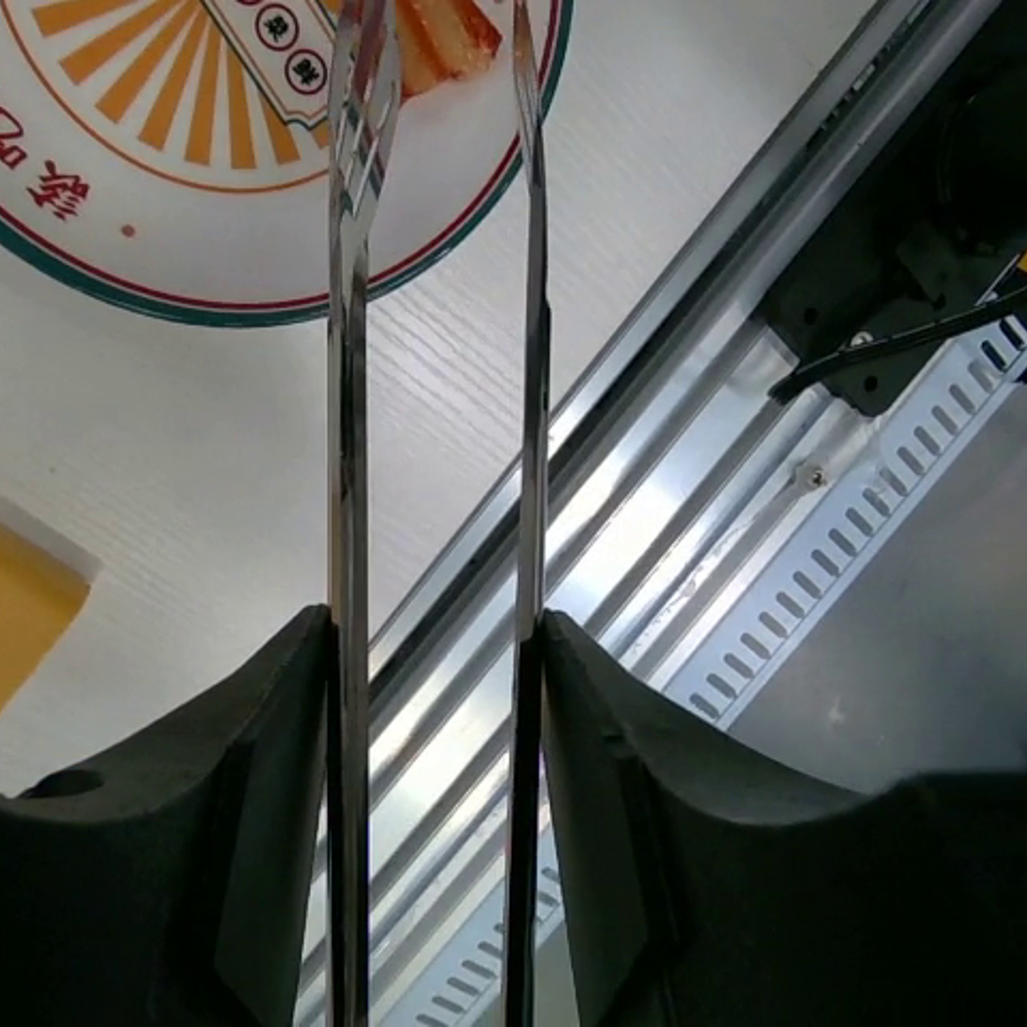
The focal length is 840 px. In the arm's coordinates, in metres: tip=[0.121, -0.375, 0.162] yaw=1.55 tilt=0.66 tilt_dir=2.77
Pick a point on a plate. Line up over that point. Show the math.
Plate: pixel (135, 144)
Where the gripper would land: (332, 470)
Gap right in the picture ≈ -0.056 m
Gap up in the picture ≈ 0.100 m
Picture right, in the arm's axes = (cos(yaw), sin(yaw)) = (cos(1.55), sin(1.55)) = (0.021, 1.000)
Picture up, in the arm's axes = (-sin(yaw), cos(yaw)) = (-1.000, 0.021)
Move = gap right × picture right + gap up × picture up = -0.056 × (0.021, 1.000) + 0.100 × (-1.000, 0.021) = (-0.101, -0.054) m
Target = tip + move = (0.121, -0.375) + (-0.101, -0.054) = (0.020, -0.429) m
Distance to move = √((-0.101)² + (-0.054)²) = 0.115 m
Already lined up (within 0.02 m)? 0.115 ≥ 0.02, so no
